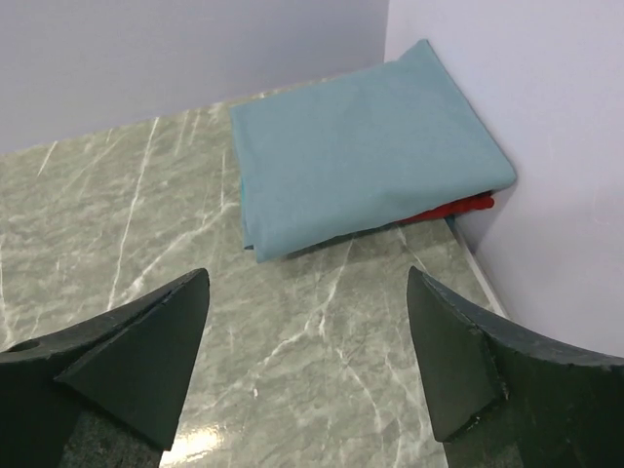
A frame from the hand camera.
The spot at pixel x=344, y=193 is 95 mm above the work surface.
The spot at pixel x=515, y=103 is 152 mm above the work surface.
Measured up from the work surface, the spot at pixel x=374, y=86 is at 92 mm.
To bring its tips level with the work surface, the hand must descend 258 mm.
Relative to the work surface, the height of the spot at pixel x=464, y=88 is 112 mm.
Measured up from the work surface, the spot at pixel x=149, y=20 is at 134 mm.
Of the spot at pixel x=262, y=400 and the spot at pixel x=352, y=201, the spot at pixel x=262, y=400 is lower.
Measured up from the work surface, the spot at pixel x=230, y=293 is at 0 mm.
